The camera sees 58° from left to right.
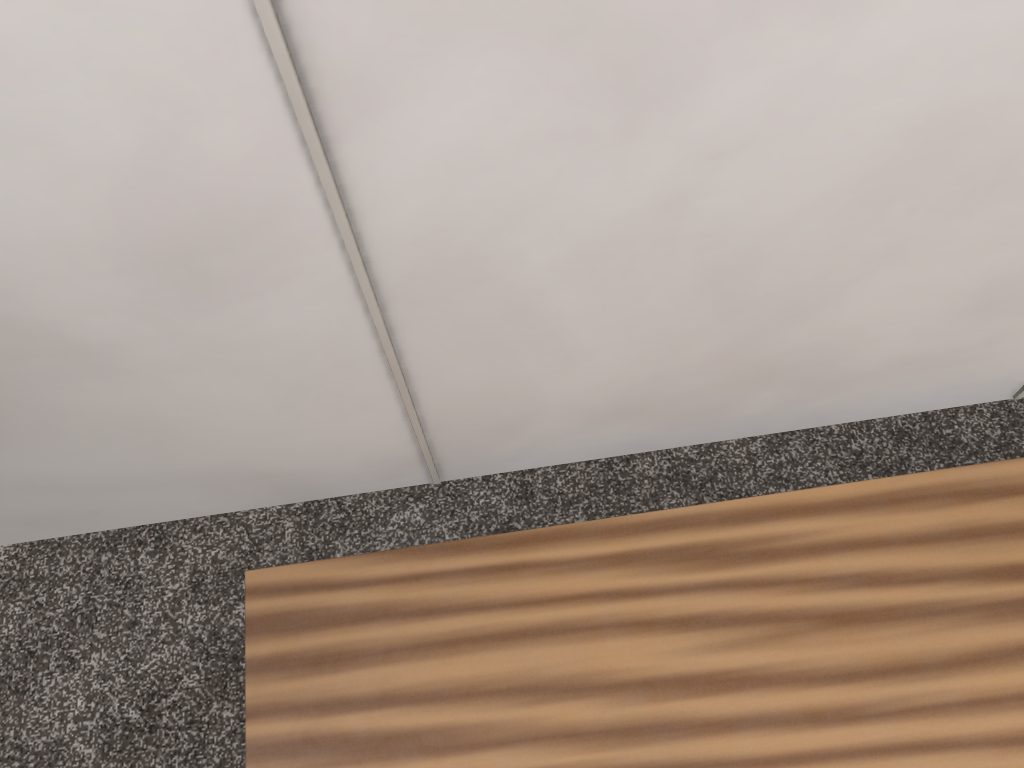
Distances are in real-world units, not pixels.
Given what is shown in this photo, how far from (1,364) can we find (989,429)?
1894 millimetres

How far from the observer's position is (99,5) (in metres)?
0.522

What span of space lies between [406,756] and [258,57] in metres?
0.796

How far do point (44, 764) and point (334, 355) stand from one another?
1377 millimetres

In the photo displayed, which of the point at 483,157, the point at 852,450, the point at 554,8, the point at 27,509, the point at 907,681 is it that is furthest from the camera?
the point at 852,450

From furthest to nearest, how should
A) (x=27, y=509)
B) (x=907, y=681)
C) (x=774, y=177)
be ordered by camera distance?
(x=27, y=509) > (x=907, y=681) > (x=774, y=177)

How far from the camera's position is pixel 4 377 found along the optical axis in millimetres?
864

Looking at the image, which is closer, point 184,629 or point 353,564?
point 353,564

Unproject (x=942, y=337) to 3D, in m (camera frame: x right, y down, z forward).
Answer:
(0.497, -0.054, 1.061)

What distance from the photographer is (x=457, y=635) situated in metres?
1.113

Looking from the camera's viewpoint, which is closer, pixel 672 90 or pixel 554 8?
pixel 554 8

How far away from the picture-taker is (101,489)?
112.6 centimetres

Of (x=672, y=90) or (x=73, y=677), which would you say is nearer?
(x=672, y=90)

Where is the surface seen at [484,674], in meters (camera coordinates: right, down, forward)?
(-0.033, 0.345, 1.091)

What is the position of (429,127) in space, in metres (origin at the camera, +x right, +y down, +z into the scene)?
(-0.058, -0.180, 0.645)

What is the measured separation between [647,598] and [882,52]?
27.35 inches

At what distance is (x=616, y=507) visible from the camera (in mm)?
1957

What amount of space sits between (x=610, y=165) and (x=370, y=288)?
0.237 metres

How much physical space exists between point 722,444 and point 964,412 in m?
0.535

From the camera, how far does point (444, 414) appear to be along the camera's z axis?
1.066 metres

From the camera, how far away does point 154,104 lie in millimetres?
593

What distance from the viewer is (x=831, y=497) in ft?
3.821

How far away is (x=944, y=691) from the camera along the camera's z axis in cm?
105.6
